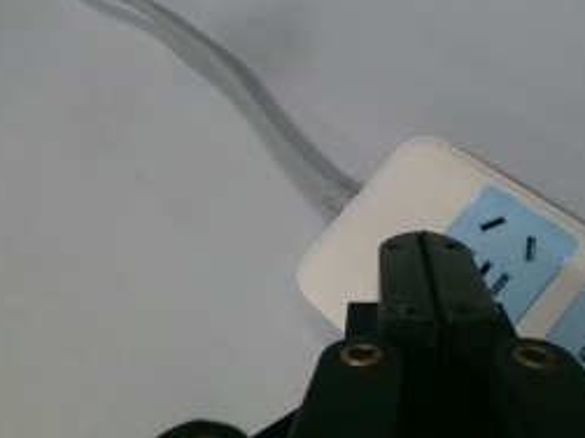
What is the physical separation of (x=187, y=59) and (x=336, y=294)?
0.167 metres

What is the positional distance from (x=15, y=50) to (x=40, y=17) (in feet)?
0.083

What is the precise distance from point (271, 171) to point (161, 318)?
75 mm

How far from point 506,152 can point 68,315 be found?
0.643 feet

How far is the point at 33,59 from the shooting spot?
32.2 cm

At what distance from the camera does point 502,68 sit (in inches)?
7.82

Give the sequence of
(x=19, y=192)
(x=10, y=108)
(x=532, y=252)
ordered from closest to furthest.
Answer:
(x=532, y=252), (x=19, y=192), (x=10, y=108)

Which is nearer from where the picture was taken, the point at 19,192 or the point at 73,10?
the point at 19,192

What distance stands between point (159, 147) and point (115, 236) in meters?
0.046

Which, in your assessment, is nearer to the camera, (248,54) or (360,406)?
(360,406)

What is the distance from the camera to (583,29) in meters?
0.191

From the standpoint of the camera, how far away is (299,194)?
0.696 ft

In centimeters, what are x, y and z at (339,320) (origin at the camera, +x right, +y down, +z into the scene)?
(1.5, 3.1, 15.5)

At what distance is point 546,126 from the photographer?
0.182 metres

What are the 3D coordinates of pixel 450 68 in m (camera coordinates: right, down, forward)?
(0.067, -0.064, 0.208)

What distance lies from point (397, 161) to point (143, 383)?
0.427 ft

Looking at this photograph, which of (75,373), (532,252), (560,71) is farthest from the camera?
(75,373)

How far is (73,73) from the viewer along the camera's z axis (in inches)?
11.89

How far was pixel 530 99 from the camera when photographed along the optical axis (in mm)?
189

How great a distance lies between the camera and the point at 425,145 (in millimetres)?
167

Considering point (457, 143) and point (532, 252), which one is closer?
point (532, 252)

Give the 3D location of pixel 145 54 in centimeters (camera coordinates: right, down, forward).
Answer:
(-7.6, -8.7, 28.5)

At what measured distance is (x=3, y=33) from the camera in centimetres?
34.4
